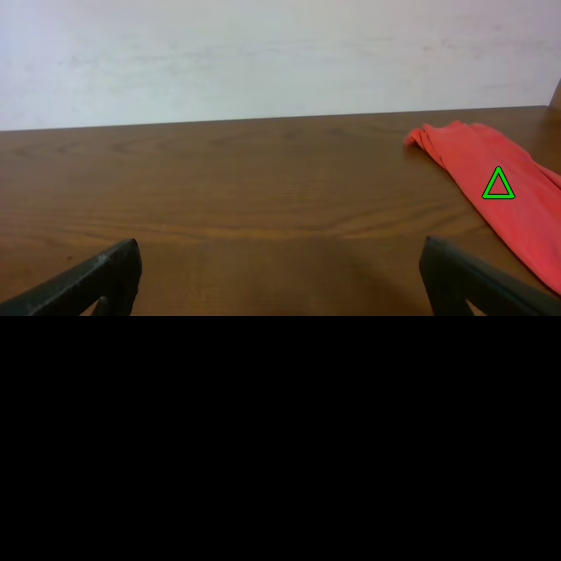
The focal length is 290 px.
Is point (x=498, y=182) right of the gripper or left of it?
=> Right
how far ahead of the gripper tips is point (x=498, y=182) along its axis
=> 245 millimetres
